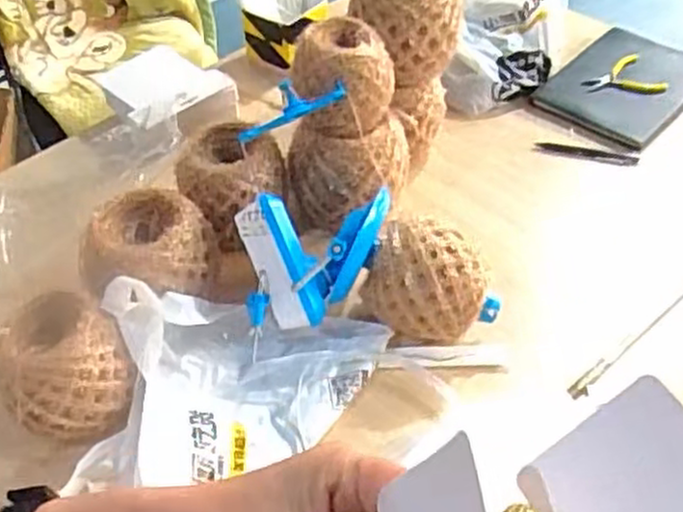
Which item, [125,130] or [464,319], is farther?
[125,130]

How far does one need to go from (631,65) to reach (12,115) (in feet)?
4.717

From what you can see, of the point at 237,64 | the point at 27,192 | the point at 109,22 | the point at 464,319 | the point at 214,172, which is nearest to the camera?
the point at 464,319

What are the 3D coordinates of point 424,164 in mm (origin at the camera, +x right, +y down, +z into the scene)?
(115, -130, 1086)

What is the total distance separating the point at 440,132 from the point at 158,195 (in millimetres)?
443

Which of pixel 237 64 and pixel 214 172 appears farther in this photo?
pixel 237 64

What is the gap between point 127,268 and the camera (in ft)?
2.695

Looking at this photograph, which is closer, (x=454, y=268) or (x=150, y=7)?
(x=454, y=268)

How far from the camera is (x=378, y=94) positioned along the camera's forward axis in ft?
2.981

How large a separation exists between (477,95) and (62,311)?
0.710 m

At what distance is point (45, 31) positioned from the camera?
75.59 inches

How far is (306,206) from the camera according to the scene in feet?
3.228

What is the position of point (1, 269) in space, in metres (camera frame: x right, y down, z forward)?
(-0.458, 0.019, 1.002)

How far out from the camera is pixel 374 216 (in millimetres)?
857

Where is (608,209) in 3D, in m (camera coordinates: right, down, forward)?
(0.357, -0.064, 1.061)

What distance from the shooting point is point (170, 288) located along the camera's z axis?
32.97 inches

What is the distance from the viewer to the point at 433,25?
3.156 feet

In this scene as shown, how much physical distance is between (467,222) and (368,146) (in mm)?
202

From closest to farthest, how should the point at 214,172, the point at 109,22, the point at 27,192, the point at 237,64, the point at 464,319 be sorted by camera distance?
the point at 464,319, the point at 214,172, the point at 27,192, the point at 237,64, the point at 109,22

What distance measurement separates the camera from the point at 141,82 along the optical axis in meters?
1.207

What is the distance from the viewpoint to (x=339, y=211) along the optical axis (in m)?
0.983

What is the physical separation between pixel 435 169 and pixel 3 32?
1296 mm

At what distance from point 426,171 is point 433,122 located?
7.2 cm
